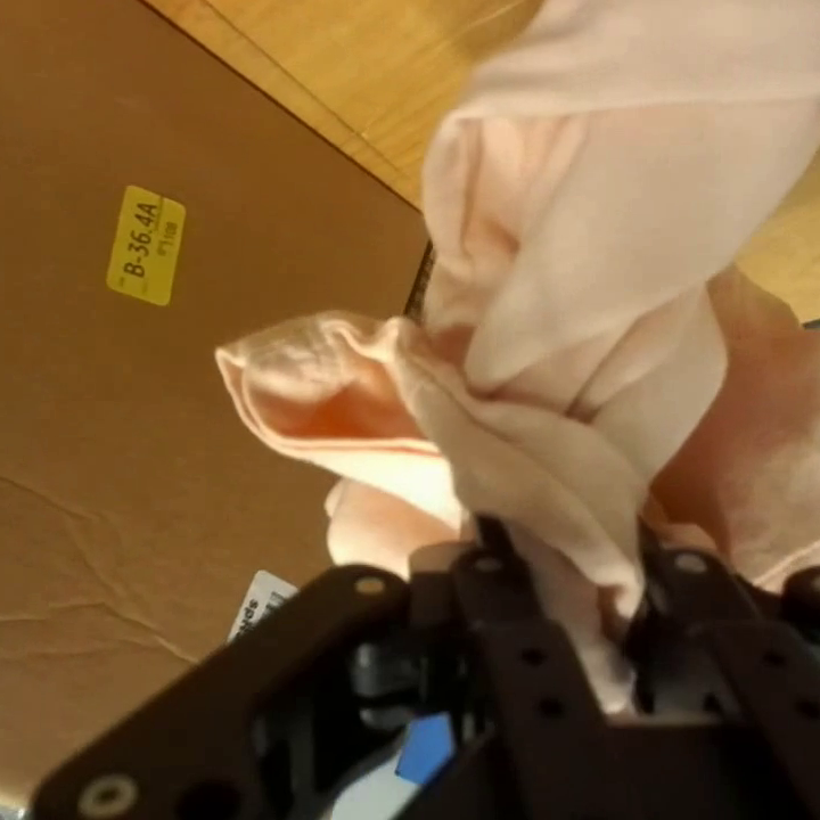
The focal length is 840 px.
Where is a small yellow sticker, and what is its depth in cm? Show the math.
Pixel: (146, 246)
Endpoints: (111, 238), (180, 252)
Size in pixels = √((180 - 111)² + (252 - 238)²) = 70 px
Physical size ≈ 2.8 cm
Depth = focal length × physical size / size in pixels = 840 × 2.8 / 70 = 33.6 cm
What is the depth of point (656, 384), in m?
0.160
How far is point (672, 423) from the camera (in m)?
0.161
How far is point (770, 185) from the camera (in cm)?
14.8
